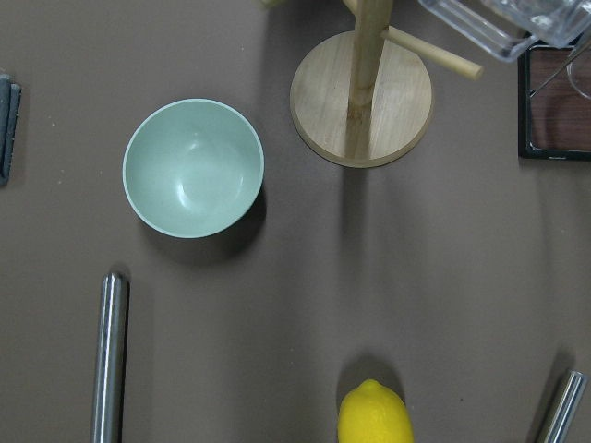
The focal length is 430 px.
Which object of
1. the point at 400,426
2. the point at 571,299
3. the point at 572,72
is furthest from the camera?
the point at 572,72

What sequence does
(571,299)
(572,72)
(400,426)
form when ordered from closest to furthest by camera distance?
(400,426), (571,299), (572,72)

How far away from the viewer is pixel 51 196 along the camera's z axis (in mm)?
462

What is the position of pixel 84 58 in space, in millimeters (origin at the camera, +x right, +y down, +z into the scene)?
(-242, -185, 487)

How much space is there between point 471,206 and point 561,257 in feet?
0.32

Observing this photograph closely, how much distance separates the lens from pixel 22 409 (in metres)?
0.43

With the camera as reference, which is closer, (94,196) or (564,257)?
(564,257)

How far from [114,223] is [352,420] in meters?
0.30

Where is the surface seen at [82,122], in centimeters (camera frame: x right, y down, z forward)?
(-23.7, -10.9, 47.4)

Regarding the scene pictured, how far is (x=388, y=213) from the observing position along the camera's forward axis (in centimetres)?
43.3

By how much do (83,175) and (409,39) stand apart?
1.179 ft

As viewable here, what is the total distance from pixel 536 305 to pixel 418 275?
4.46 inches

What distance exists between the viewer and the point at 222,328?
426 millimetres

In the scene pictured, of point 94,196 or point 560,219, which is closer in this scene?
point 560,219

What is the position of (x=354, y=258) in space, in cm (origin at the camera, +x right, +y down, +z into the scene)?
(5.8, 3.9, 42.8)

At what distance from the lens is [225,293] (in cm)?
43.2

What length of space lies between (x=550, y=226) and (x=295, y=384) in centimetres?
29.3

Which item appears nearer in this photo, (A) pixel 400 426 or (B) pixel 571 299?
(A) pixel 400 426

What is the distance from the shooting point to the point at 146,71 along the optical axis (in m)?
0.48

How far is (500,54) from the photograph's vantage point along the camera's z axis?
0.21 m

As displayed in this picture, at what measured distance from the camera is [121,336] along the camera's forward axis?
0.42m

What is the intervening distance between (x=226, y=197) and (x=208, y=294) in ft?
0.33

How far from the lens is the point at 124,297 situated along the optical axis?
43.1cm
